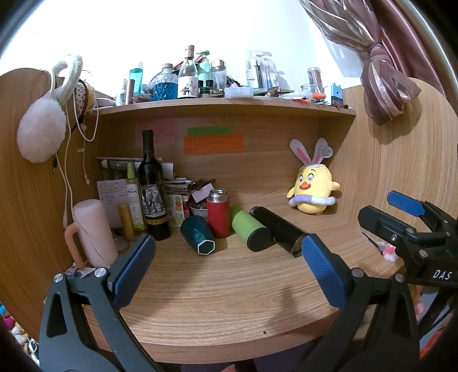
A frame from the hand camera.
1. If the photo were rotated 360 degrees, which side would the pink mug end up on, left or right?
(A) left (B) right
(A) left
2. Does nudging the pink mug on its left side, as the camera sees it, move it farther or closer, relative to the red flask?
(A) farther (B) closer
(B) closer
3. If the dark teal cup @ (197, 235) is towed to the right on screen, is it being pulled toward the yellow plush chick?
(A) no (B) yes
(B) yes
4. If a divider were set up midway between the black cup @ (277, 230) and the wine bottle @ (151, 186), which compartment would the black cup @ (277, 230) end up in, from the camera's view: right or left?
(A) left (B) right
(B) right
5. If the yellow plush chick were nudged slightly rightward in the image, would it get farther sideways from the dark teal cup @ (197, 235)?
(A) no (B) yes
(B) yes
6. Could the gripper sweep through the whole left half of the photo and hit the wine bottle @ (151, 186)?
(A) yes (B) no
(A) yes
